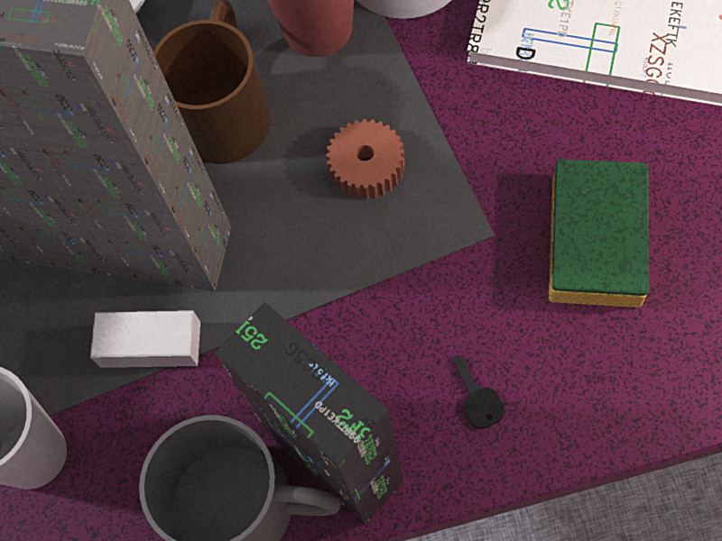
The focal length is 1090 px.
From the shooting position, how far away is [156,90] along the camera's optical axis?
0.605m

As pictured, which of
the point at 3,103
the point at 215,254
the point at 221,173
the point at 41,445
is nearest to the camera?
the point at 3,103

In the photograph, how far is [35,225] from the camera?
0.726m

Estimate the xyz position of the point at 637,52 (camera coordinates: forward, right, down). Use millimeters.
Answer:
(814, 206, -163)

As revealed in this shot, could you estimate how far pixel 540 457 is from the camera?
723 mm

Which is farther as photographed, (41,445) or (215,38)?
(215,38)

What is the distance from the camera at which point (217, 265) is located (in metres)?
0.778

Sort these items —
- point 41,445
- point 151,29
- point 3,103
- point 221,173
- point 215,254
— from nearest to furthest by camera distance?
point 3,103 → point 41,445 → point 215,254 → point 221,173 → point 151,29

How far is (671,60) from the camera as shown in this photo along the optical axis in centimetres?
81.0

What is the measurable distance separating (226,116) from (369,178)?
11.1 centimetres

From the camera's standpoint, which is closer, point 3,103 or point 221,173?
point 3,103

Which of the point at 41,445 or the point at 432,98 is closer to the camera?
the point at 41,445

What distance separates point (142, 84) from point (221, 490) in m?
0.287

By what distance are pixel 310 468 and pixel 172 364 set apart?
0.134 metres

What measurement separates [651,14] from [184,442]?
18.43 inches

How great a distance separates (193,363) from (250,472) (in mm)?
86

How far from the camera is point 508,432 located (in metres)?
0.731

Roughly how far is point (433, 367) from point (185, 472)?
7.19 inches

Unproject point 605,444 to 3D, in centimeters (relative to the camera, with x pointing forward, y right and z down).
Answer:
(72.3, 16.2, 11.5)

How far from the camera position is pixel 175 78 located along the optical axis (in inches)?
31.88

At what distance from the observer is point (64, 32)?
0.508m

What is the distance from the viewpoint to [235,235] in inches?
31.47

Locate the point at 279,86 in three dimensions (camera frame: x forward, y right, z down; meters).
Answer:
(0.845, -0.063, -0.143)
